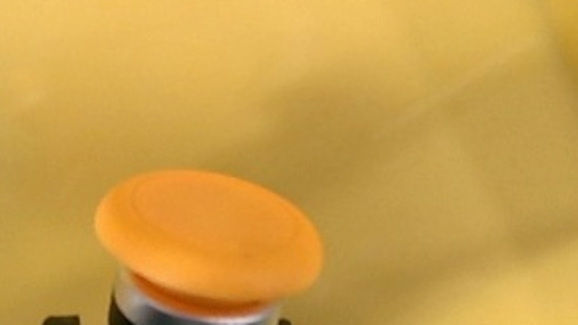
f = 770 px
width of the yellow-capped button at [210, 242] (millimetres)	36
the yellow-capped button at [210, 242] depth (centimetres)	12
